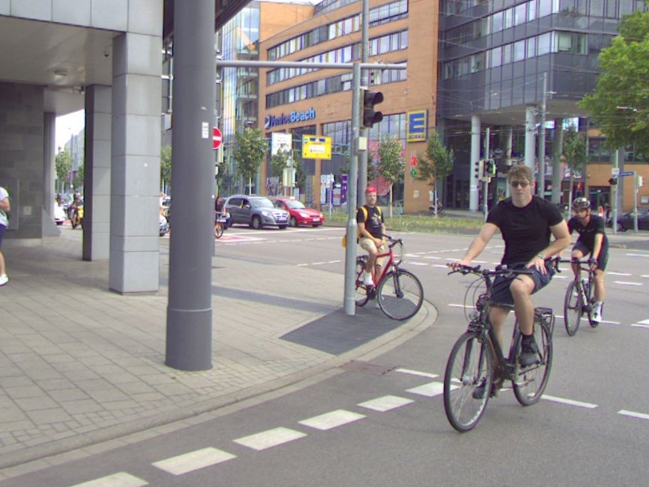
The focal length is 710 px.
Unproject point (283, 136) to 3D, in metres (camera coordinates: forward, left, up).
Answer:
(67.42, 3.91, 9.74)

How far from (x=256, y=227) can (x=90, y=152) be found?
18350 mm

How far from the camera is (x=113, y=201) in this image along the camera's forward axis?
10.7 metres

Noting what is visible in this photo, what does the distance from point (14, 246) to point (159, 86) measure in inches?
240

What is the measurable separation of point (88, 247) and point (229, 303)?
21.6 ft

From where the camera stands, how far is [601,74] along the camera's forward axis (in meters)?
59.0

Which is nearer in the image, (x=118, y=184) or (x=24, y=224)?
(x=118, y=184)

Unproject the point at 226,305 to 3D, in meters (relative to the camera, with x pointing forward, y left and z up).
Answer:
(9.99, 1.39, -0.85)

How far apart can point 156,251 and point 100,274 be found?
6.02 m

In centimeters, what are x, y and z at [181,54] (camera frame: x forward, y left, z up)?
(645, 133, 170)

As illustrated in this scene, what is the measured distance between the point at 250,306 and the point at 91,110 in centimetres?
753

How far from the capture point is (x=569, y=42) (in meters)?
64.2

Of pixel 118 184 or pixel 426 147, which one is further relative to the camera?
pixel 426 147

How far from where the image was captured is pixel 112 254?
10.8m

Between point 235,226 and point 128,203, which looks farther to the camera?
point 235,226

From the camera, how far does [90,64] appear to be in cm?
1313

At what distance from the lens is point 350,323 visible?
9.49 metres

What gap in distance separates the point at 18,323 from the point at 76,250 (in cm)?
980

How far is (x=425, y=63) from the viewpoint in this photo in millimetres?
75815

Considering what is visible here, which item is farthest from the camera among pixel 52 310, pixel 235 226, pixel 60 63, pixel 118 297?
pixel 235 226

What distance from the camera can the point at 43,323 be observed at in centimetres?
758

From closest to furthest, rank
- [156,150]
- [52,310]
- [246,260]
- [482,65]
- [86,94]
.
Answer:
[52,310], [86,94], [246,260], [156,150], [482,65]

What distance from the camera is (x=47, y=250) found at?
16310mm
